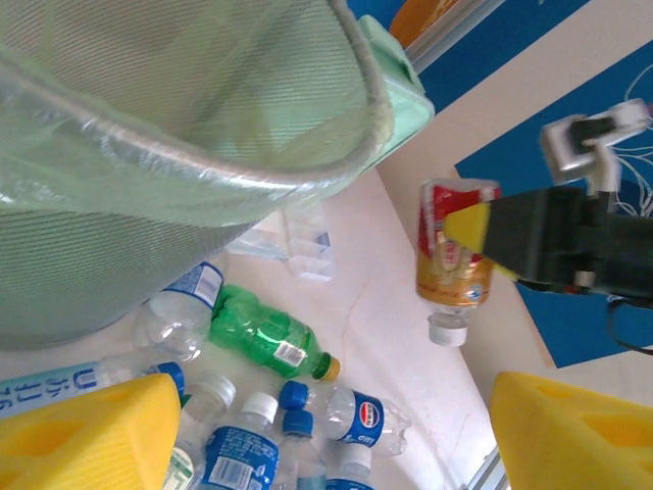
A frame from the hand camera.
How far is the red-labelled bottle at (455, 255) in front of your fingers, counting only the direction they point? About 196 millimeters.
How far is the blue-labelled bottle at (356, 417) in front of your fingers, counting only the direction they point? About 233 millimeters.
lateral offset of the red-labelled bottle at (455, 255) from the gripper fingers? Right: 92 millimeters.
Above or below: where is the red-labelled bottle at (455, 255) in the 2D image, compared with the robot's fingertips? Above.
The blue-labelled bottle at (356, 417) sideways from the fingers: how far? Right: 28 millimeters.
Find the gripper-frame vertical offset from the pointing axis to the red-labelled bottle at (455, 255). Down: 65 millimeters.
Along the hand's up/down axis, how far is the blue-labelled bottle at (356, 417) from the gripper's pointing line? Down: 276 millimeters.
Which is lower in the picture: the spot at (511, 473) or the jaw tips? The spot at (511, 473).
